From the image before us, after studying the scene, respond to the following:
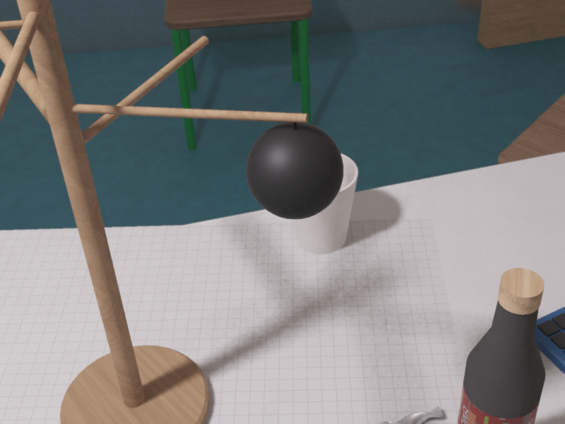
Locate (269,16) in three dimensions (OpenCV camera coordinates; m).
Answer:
(-0.038, -0.573, 2.394)

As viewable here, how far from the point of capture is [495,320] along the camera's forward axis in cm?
59.8

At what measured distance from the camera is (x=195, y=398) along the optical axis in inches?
30.72

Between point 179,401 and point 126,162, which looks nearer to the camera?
point 179,401

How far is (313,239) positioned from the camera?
0.935 metres

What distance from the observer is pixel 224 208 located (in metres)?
2.435

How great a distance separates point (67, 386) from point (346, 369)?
0.279 metres

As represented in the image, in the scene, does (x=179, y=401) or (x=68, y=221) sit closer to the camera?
(x=179, y=401)

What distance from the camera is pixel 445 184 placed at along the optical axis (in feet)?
3.424

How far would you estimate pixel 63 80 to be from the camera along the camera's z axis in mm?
556

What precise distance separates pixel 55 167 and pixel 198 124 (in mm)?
499

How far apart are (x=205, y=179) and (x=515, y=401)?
1998 mm

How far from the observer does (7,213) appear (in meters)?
2.463

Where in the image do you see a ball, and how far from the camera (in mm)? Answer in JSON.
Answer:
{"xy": [294, 170], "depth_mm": 526}

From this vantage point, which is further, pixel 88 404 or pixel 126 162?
pixel 126 162

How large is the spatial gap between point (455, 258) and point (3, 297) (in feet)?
1.684

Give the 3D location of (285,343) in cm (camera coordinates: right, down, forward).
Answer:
(0.3, 13.6, 84.8)

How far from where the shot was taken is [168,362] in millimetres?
816
